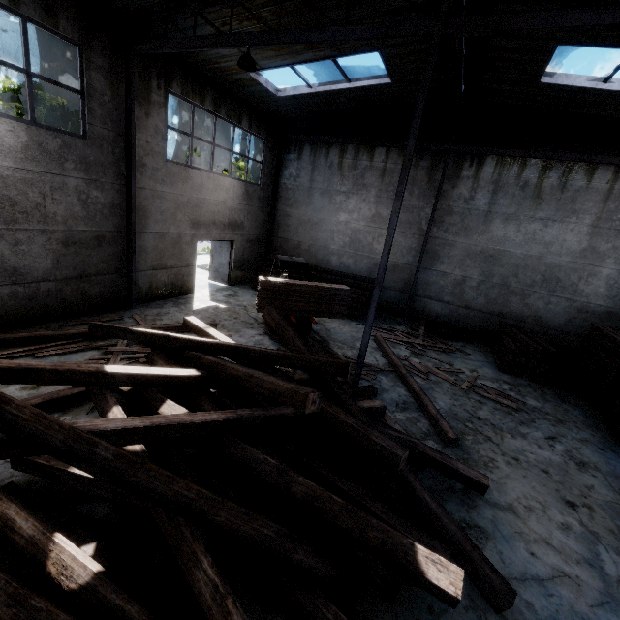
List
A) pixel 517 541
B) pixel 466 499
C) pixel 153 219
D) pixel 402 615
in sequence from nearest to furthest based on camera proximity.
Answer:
pixel 402 615 → pixel 517 541 → pixel 466 499 → pixel 153 219

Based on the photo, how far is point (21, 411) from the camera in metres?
2.96

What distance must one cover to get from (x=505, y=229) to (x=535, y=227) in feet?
3.22

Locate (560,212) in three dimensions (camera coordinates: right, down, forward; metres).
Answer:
(9.26, -3.60, 11.46)

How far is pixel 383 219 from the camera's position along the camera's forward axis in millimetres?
14180

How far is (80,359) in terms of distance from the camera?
7.00 meters

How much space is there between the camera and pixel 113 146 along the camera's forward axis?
866cm

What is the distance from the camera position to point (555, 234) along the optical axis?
11.7 m

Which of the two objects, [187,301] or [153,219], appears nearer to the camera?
[153,219]

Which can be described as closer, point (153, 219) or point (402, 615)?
point (402, 615)

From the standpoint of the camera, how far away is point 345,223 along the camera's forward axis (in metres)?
15.0

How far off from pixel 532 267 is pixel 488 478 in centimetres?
1018

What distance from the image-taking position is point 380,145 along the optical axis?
13.4 metres

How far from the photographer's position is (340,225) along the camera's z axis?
49.5 ft

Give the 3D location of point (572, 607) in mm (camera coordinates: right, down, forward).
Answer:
(3150, 3581, 3727)

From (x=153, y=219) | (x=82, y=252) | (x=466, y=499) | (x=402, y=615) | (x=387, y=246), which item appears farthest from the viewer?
(x=153, y=219)

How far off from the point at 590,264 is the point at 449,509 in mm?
11508

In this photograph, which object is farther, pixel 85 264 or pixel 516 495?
pixel 85 264

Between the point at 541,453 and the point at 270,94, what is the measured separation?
1411 cm

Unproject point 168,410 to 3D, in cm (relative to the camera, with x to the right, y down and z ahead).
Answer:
(-206, 145, 450)

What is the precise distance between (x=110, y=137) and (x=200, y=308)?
5.70m

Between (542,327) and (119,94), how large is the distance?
16401 millimetres

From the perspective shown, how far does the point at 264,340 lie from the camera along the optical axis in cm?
966
